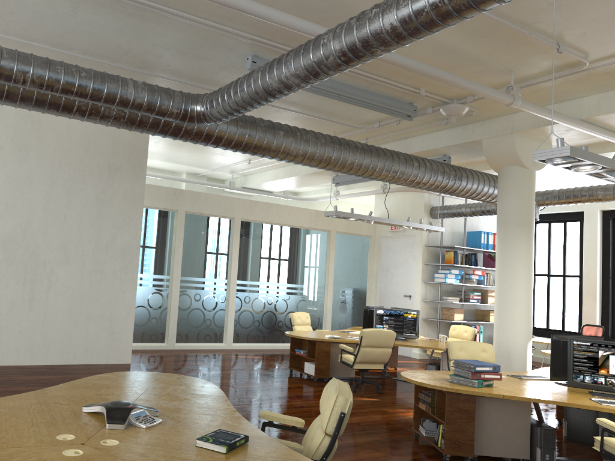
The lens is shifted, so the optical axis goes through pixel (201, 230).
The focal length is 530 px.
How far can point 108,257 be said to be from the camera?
30.6ft

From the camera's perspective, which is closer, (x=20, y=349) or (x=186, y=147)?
(x=20, y=349)

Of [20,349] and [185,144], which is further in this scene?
[185,144]

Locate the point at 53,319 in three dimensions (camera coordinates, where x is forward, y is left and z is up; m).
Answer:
(8.83, 2.45, -1.47)

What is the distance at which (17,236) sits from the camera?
861cm

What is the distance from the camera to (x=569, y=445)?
620 cm

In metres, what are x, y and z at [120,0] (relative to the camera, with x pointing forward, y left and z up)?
(5.43, 0.82, 2.34)

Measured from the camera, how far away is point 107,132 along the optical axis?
939 cm

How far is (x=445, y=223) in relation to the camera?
1359cm

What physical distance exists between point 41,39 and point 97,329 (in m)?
4.81

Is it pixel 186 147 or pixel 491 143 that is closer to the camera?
pixel 491 143

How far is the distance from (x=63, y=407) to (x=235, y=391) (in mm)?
4692

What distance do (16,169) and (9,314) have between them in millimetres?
2334

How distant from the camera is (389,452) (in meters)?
5.44

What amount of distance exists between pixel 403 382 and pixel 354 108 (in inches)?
194

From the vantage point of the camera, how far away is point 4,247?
8.51 meters

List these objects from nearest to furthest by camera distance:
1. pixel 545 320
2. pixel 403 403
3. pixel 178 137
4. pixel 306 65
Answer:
1. pixel 306 65
2. pixel 178 137
3. pixel 403 403
4. pixel 545 320

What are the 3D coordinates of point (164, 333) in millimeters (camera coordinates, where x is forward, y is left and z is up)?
(11525, 797, -2229)

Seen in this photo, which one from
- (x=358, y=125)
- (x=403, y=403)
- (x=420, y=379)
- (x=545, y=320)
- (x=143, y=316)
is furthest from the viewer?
(x=545, y=320)

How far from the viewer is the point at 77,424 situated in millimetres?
3145

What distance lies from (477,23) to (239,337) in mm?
8581

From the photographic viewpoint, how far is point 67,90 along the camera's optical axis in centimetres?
536

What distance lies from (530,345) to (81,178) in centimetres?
759
